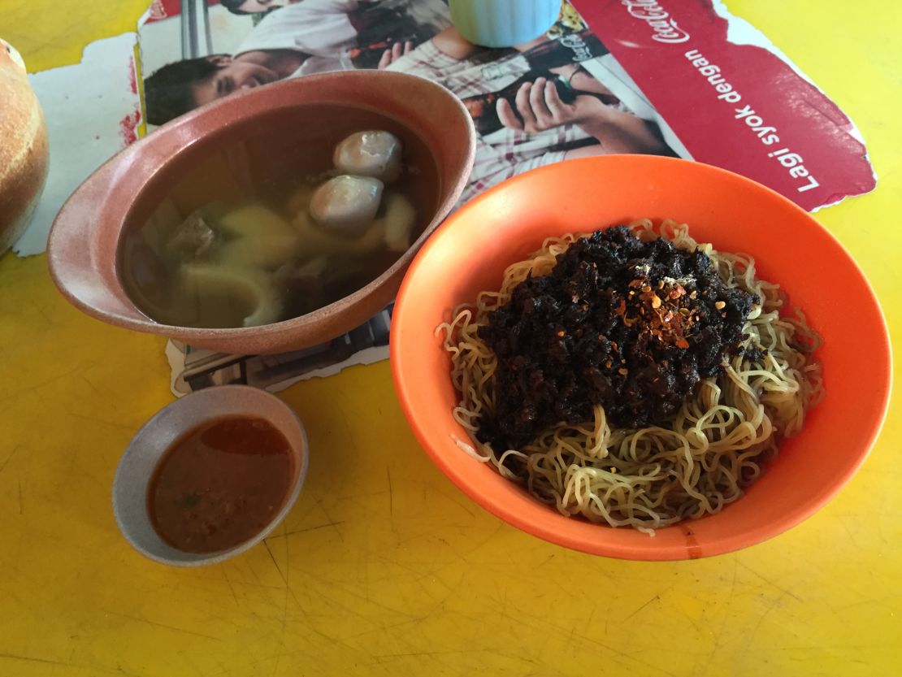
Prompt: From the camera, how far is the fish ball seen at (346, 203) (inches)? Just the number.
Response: 13.4

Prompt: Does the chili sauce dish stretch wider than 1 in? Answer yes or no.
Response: yes

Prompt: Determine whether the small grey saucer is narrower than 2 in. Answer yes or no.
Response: no

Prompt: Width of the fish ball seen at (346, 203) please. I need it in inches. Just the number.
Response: 1.4

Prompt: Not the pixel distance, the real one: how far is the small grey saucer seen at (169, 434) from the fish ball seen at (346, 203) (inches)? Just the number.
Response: 5.1

